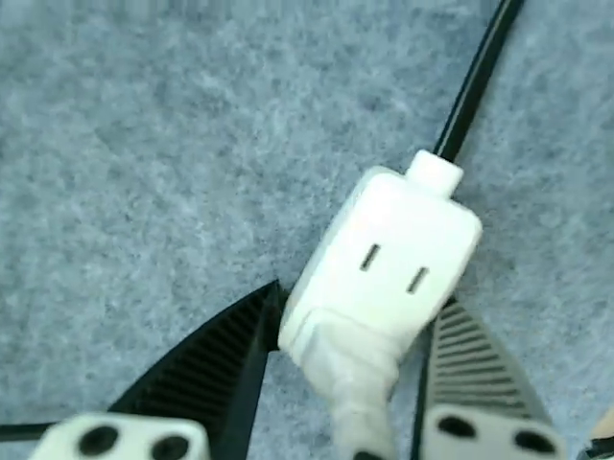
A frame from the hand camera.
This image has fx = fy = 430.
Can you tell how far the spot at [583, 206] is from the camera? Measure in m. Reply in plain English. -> In camera coordinates, the spot at [583, 206] has a depth of 0.120 meters.
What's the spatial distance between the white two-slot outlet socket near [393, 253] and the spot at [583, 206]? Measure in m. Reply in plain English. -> The distance from the white two-slot outlet socket near [393, 253] to the spot at [583, 206] is 0.063 meters.
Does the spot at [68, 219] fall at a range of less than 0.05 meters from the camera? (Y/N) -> N.
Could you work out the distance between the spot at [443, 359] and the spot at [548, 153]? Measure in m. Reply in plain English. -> Between the spot at [443, 359] and the spot at [548, 153], the distance is 0.060 meters.
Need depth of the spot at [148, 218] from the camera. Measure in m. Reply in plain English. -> Measured from the camera, the spot at [148, 218] is 0.102 meters away.
